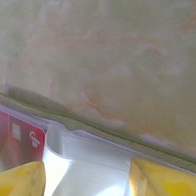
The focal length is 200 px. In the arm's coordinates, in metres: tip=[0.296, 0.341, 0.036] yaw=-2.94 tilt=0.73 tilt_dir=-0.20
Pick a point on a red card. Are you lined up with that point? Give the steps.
Red card: pixel (15, 140)
Where the gripper would land if lowered straight down: (108, 155)
Offset right in the image ≈ -0.074 m
Offset up in the image ≈ -0.007 m (as if seen from straight overhead; perspective puts the point's pixel above the landing spot)
Image right, in the arm's axes = (cos(yaw), sin(yaw)) = (cos(-2.94), sin(-2.94)) = (-0.980, -0.200)
Image up, in the arm's axes = (-sin(yaw), cos(yaw)) = (0.200, -0.980)
Move = offset right × image right + offset up × image up = -0.074 × (-0.980, -0.200) + (-0.007) × (0.200, -0.980) = (0.071, 0.022) m
New position = tip + move = (0.296, 0.341) + (0.071, 0.022) = (0.367, 0.363) m
Length of the move = √(0.071² + 0.022²) = 0.074 m
Lined up (within 0.02 m)? 0.074 ≥ 0.02, so no
